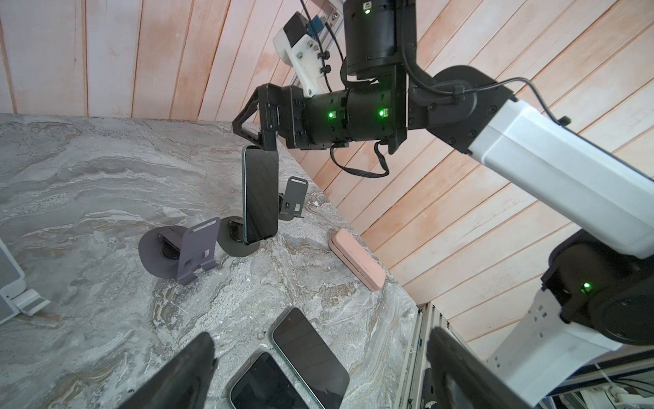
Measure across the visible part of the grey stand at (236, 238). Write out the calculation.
Physical span ≈ 8.1 cm
Opposite edges: (222, 219), (248, 255)
Span in the image = √((248 − 222)² + (255 − 219)²) = 44 px
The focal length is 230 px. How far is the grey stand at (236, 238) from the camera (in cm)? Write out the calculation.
Distance = focal length × physical span / span in the image = 230 × 8.1 / 44 = 42.3 cm
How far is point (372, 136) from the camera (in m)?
0.258
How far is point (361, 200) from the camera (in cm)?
74.0
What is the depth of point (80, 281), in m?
0.265
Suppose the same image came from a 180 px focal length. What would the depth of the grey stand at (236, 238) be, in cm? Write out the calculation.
Distance = focal length × physical span / span in the image = 180 × 8.1 / 44 = 33.1 cm
